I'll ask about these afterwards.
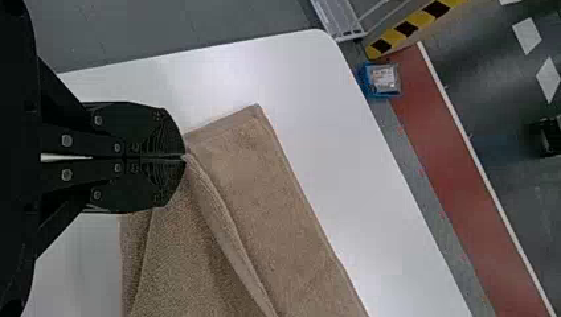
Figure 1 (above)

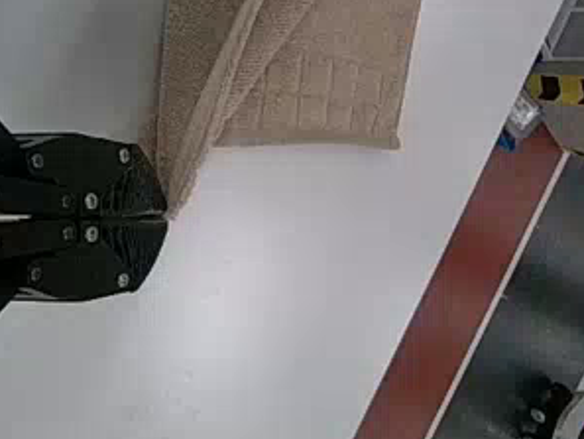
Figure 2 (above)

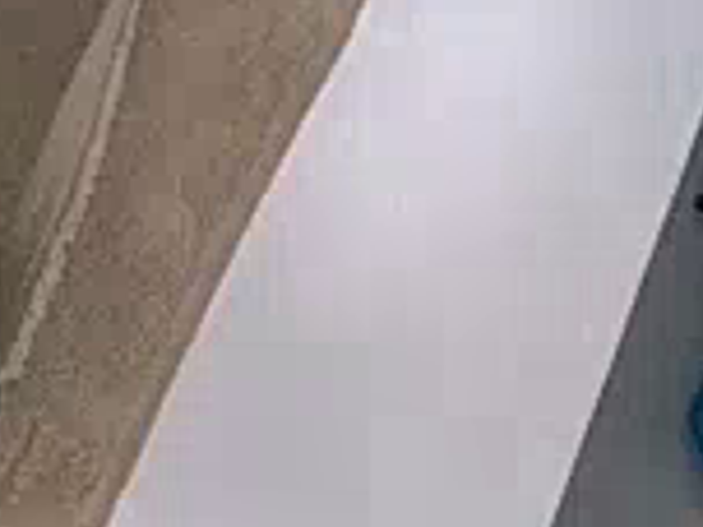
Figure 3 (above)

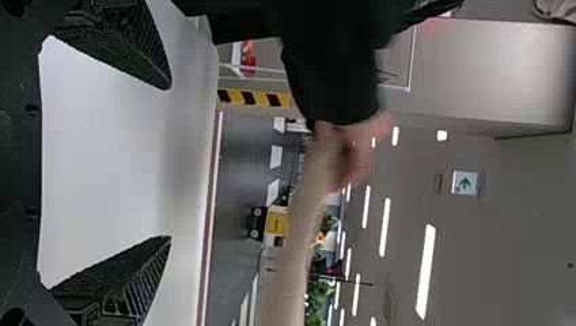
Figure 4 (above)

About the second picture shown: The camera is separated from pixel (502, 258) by 257.6 centimetres.
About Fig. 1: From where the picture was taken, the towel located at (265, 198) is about 30.2 centimetres away.
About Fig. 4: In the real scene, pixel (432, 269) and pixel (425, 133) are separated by 202.6 centimetres, point to point.
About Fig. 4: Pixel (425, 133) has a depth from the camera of 460.3 centimetres.
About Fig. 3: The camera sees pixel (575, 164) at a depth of 42.1 centimetres.
